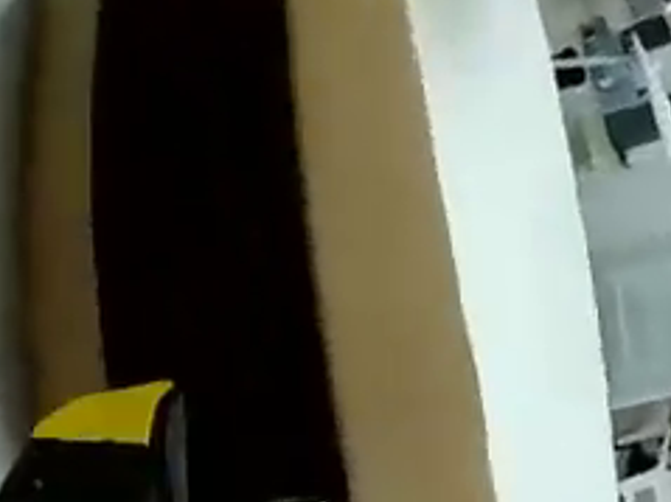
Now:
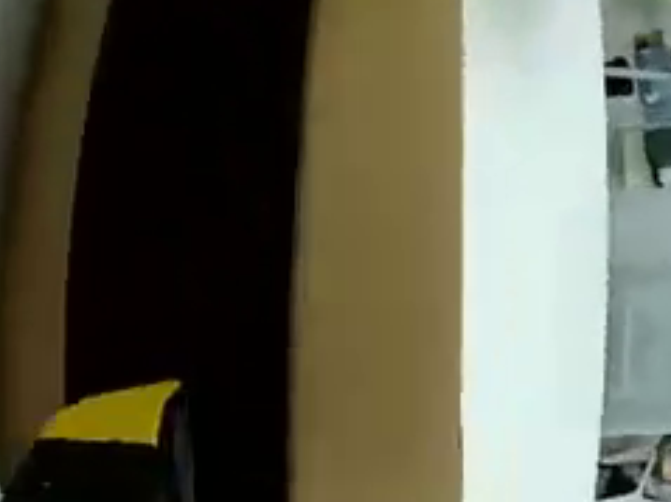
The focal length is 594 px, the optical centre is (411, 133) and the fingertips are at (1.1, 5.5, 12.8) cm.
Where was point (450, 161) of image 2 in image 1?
[427, 163]
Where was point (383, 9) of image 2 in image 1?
[347, 25]
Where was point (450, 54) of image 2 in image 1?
[408, 62]
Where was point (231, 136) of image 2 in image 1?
[219, 152]
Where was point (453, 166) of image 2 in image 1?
[430, 168]
